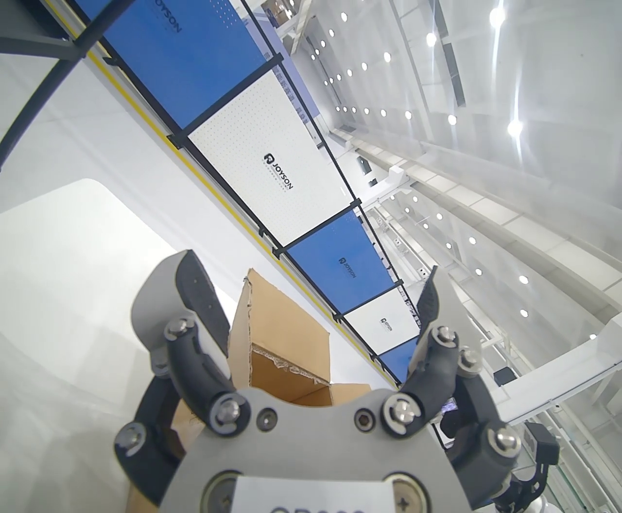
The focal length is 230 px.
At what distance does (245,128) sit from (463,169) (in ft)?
19.946

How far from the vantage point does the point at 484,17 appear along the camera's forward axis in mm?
3416

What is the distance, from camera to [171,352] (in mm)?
72

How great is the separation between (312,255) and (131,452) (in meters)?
2.854

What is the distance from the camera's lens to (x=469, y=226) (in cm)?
617.9

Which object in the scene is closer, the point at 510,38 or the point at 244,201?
the point at 244,201

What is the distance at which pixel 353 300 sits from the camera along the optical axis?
11.217ft

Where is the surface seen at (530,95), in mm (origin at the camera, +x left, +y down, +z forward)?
(-3634, -2758, 3590)

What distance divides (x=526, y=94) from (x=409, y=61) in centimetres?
287.9

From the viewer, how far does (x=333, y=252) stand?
2919 millimetres

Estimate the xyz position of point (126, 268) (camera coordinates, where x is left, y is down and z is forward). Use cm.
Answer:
(34.8, 2.1, 40.7)

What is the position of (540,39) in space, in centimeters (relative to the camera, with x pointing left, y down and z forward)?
(-332.1, -324.4, 290.5)

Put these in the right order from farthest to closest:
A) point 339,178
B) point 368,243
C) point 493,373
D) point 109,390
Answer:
point 493,373 > point 368,243 > point 339,178 > point 109,390

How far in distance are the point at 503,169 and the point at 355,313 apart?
475.9 centimetres

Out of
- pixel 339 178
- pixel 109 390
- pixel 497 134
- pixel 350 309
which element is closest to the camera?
pixel 109 390

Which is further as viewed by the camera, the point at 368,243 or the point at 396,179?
the point at 396,179

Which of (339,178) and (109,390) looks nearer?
(109,390)

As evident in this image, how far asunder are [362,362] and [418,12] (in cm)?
685.0

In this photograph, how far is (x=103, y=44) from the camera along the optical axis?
1.612 m

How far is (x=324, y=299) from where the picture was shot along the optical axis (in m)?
3.343

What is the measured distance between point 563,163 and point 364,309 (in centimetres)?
437.4

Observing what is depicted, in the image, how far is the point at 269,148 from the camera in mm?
2184

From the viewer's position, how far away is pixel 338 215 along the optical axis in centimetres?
265.1
